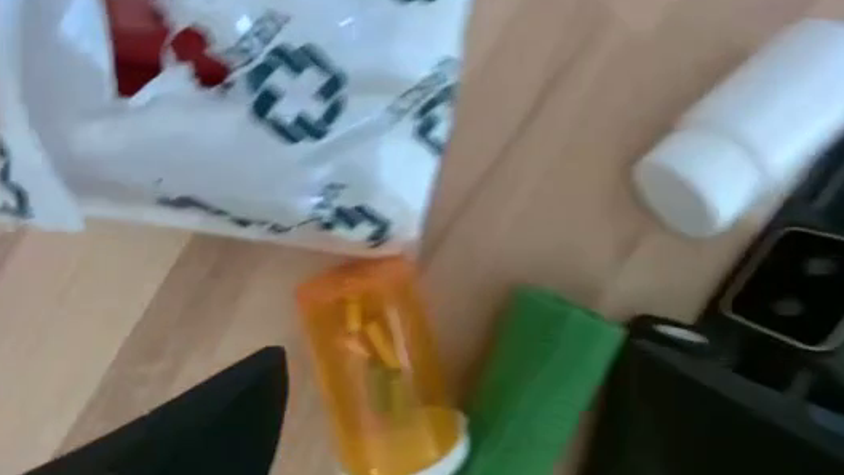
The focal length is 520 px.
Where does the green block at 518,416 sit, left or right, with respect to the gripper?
right
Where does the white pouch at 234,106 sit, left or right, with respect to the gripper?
left
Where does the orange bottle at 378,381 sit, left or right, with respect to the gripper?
left
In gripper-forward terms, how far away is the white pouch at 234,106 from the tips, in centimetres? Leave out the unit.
3.8
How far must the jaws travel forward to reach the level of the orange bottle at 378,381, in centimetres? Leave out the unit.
4.2
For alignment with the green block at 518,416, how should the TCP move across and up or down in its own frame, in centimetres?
2.9 to the right / 5.1 down
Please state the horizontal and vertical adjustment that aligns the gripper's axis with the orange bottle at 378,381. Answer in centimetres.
1.8 to the left / 3.2 down
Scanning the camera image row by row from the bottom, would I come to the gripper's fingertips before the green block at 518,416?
no
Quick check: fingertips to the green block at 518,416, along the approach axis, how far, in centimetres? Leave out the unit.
5.1
